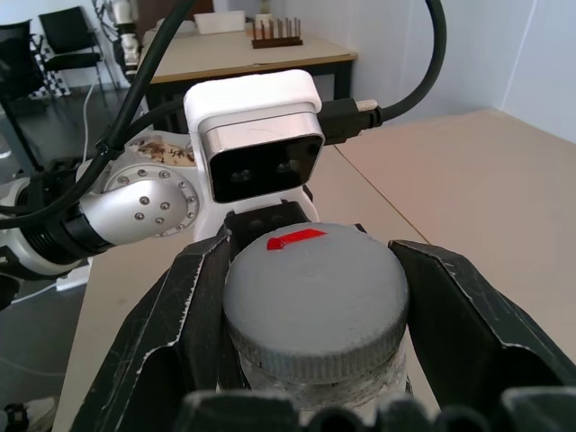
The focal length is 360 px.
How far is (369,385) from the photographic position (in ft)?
0.261

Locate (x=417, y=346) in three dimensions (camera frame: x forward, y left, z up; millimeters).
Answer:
(85, -32, -31)

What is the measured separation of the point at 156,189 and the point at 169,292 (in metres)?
0.152

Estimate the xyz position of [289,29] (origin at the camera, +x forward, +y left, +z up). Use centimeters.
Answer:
(124.0, -1.8, 65.6)

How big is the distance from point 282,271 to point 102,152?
111mm

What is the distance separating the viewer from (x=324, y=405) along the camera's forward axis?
3.06 inches

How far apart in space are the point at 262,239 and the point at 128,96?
0.080 metres

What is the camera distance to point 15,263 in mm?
217

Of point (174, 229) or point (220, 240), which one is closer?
point (220, 240)

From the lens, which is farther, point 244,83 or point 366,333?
point 244,83

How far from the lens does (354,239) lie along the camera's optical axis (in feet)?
0.321

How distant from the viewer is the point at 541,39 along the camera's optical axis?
0.662m

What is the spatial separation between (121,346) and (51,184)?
0.650 ft

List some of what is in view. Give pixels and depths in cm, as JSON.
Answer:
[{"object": "lid", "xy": [312, 301], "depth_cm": 8.2}]

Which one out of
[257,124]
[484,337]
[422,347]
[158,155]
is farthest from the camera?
[158,155]

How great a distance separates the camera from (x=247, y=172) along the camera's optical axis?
130 millimetres

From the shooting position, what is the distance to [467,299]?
65 mm

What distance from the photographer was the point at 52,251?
0.221 meters
